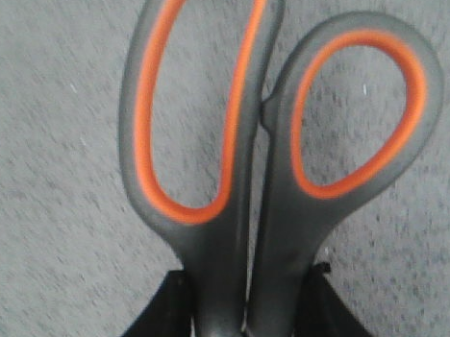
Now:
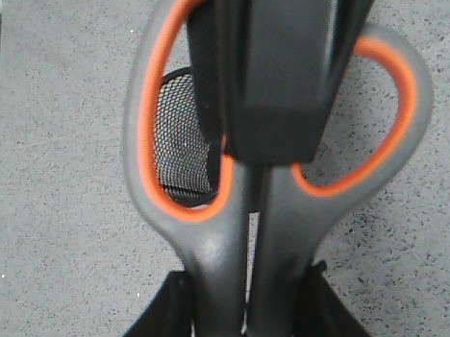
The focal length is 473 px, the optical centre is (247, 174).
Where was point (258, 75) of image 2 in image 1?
moved
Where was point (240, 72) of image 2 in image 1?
moved
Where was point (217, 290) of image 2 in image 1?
moved
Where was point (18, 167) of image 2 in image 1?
out of view
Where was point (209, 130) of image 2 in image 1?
moved
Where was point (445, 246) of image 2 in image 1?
out of view
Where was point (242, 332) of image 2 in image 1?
moved
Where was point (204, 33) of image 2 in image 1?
moved
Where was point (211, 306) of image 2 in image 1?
moved
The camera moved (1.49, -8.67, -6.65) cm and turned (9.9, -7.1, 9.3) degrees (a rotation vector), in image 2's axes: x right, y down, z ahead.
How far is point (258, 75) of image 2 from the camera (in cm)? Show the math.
In image 1: it moved, so can't triangulate
Depth by eye: about 8.3 cm
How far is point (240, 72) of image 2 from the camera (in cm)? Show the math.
In image 1: it moved, so can't triangulate
Depth by eye: about 8.3 cm
